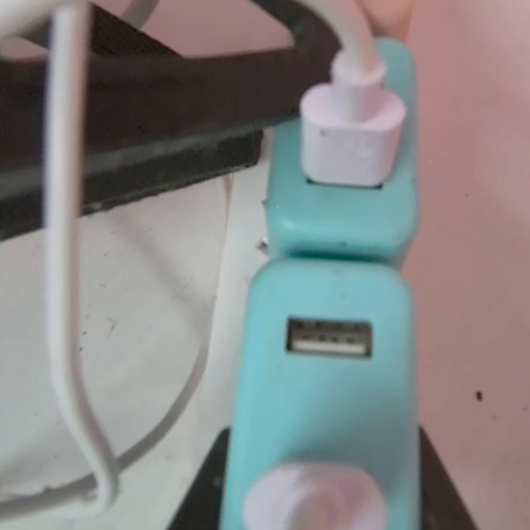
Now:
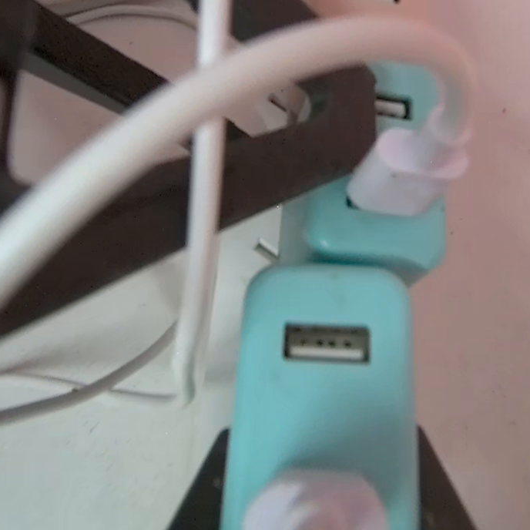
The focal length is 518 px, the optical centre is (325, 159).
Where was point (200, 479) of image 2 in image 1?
on the gripper
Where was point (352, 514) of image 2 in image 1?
moved
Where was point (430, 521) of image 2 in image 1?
on the gripper
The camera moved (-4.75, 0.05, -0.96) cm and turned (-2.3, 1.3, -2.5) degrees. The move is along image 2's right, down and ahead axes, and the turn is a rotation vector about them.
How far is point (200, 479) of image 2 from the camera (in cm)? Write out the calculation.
In image 1: it moves with the camera, so can't triangulate
Depth: about 8.0 cm
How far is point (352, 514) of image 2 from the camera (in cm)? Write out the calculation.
In image 1: it moved, so can't triangulate
Depth: about 6.3 cm
